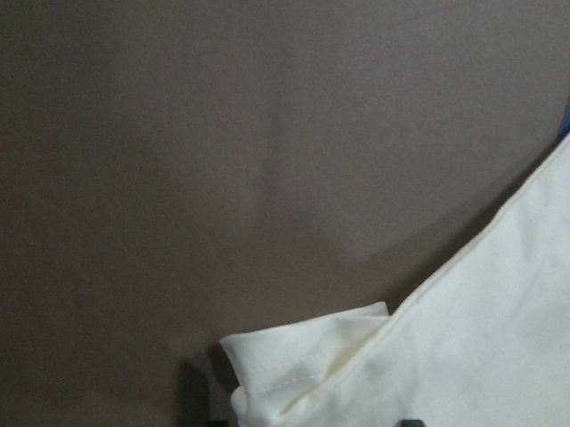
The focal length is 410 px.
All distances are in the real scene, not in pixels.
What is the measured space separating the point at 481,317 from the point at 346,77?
11.1 cm

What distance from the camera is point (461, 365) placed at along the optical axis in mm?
164

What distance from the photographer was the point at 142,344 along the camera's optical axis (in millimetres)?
152

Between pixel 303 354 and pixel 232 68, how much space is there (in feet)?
0.352

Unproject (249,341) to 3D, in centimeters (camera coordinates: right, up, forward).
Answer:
(-1.2, -4.2, 14.0)

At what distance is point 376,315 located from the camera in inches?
6.48

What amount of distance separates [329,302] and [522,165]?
107 mm

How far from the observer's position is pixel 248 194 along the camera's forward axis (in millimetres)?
159

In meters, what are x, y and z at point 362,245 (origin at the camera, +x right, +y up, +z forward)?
(0.032, -0.012, 0.169)

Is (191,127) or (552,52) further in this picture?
(552,52)

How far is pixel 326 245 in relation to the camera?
166 millimetres

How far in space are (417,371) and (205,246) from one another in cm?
9.2

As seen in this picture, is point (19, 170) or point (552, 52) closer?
point (19, 170)

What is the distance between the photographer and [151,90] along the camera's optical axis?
5.89 inches

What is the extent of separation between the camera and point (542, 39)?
18.4 cm

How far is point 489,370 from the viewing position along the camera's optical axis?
0.171m

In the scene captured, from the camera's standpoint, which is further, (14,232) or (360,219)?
(360,219)

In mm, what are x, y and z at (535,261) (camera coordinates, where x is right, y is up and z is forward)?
(108, -19, 178)

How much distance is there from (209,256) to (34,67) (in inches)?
3.51

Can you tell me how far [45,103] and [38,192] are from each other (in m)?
0.031

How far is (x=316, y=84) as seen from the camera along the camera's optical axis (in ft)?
0.535
